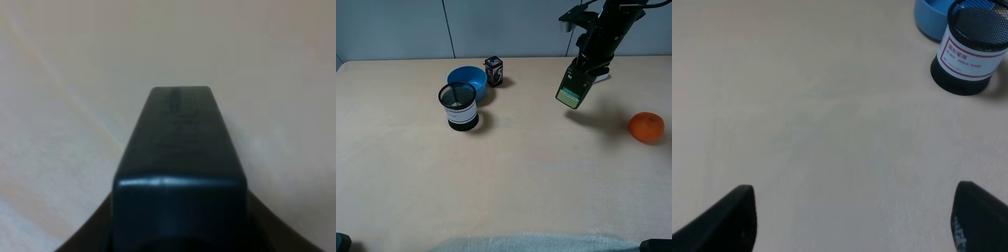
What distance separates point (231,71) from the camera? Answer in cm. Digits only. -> 22.9
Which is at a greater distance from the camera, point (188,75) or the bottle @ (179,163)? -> point (188,75)
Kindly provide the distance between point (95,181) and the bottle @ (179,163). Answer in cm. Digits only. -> 18.5
